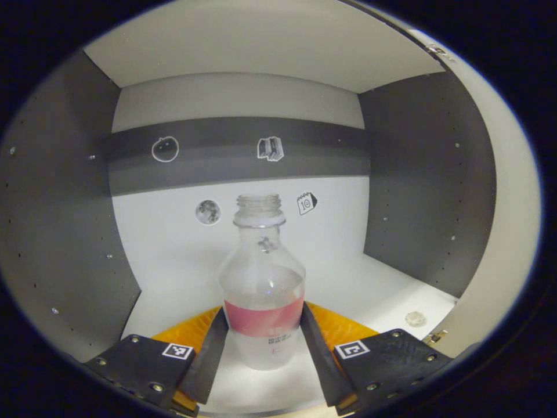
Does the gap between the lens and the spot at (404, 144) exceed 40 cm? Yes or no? No.
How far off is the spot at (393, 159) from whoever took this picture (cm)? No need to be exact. Around 31 cm.
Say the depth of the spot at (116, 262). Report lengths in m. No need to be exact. Around 0.19 m.
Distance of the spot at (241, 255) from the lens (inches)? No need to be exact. Around 4 in.
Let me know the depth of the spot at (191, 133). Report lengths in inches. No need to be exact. Around 10 in.
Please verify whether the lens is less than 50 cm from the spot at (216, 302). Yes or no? Yes.
